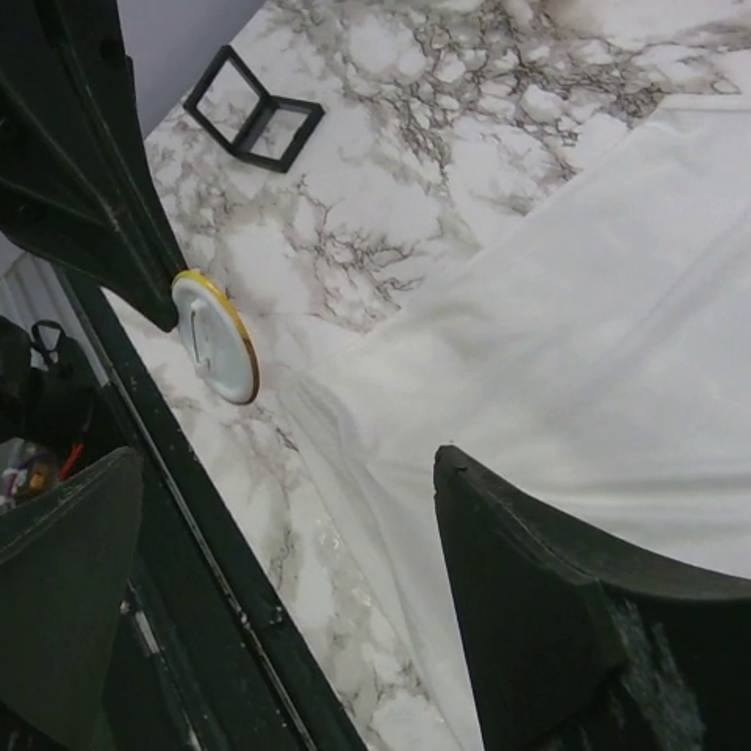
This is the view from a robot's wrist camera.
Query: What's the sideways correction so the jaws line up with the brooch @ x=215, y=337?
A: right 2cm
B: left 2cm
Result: B
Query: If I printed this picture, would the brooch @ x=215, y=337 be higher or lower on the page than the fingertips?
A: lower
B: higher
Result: B
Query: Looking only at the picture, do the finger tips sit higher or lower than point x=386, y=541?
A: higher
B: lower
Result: A
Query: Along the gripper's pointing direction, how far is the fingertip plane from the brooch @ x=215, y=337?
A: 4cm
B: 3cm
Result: A
